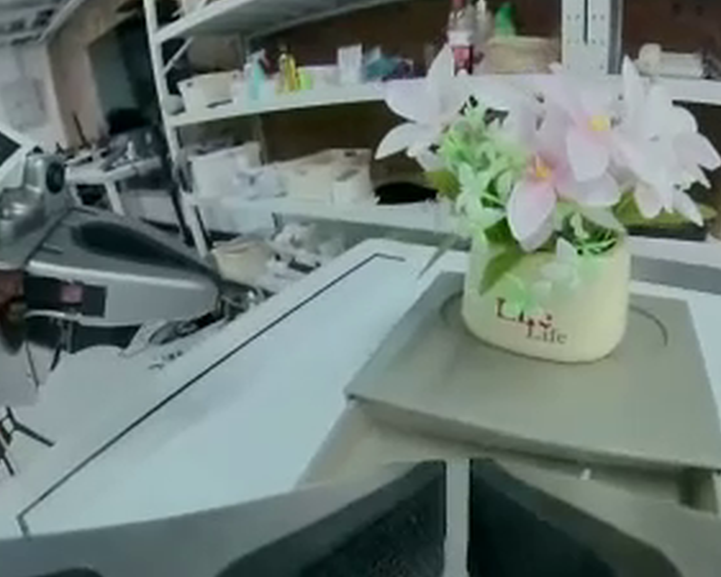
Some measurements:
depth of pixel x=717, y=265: 73.6 cm.
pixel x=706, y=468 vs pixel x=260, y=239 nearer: Pixel x=706, y=468.
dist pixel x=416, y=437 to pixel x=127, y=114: 338.0 cm.
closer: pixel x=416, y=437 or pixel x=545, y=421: Pixel x=545, y=421.
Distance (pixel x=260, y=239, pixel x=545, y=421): 185.8 cm.
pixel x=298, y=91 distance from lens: 131.9 cm.
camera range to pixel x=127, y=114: 272.2 cm.
